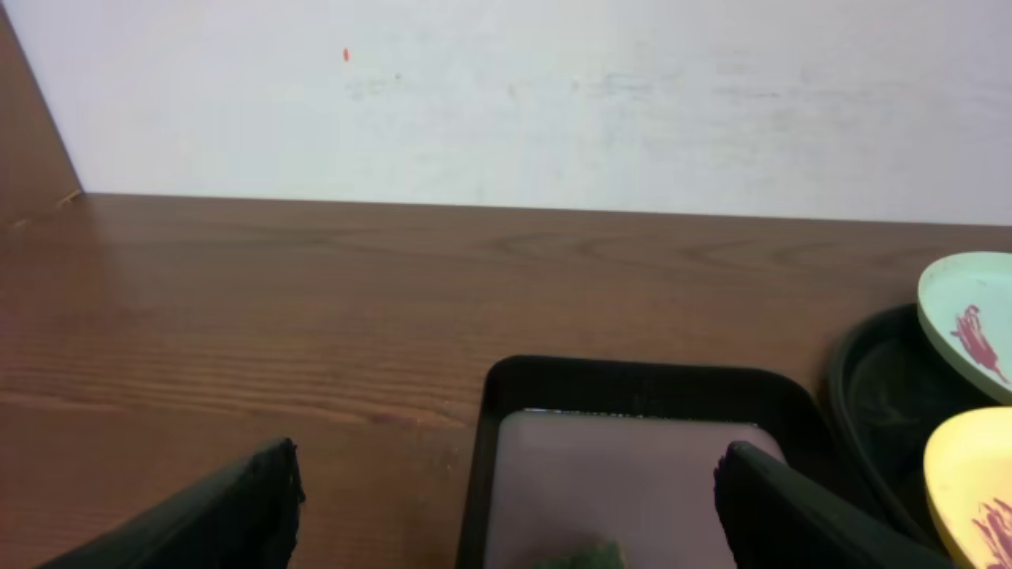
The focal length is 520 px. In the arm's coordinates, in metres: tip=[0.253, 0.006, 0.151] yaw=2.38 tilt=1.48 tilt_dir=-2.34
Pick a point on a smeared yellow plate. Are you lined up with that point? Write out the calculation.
Smeared yellow plate: pixel (968, 455)
Spot straight below the gripper: below the picture
Offset right in the picture ~ 0.262 m
Offset up in the picture ~ 0.130 m
Picture right, in the arm's axes = (cos(yaw), sin(yaw)) = (cos(2.38), sin(2.38)) = (-0.724, 0.690)
Picture up, in the arm's axes = (-sin(yaw), cos(yaw)) = (-0.690, -0.724)
Move = offset right * picture right + offset up * picture up = 0.262 * (-0.724, 0.690) + 0.130 * (-0.690, -0.724) = (-0.279, 0.087) m
Target = tip + move = (0.253, 0.006) + (-0.279, 0.087) = (-0.026, 0.093) m
Length of the move = sqrt((-0.279)**2 + 0.087**2) = 0.292 m
Lined up (within 0.02 m)? 0.292 >= 0.02, so no
